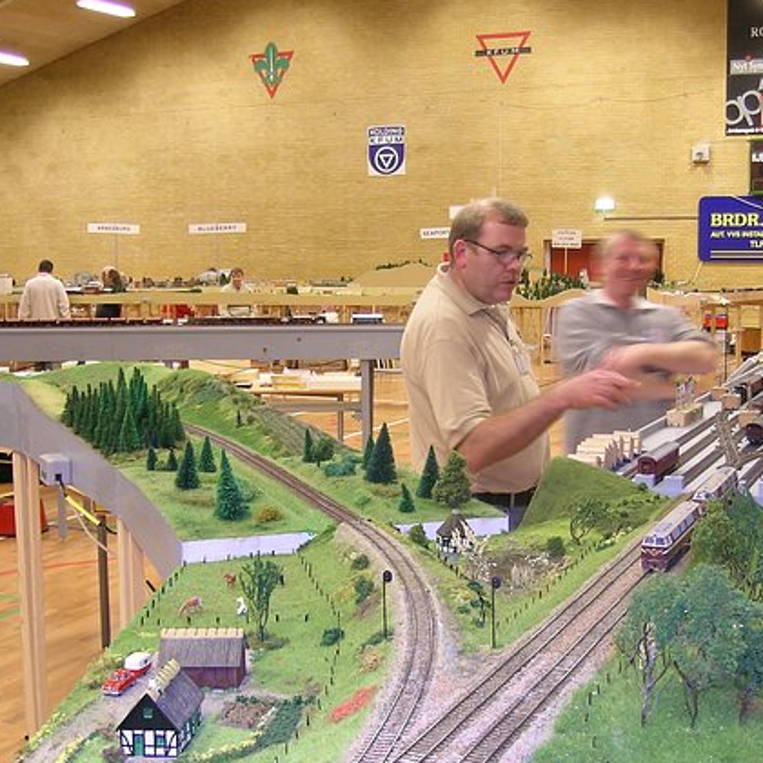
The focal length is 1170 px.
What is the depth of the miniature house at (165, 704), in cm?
96.8
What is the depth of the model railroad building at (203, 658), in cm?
100.3
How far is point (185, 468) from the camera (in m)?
1.946
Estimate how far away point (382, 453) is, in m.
1.882
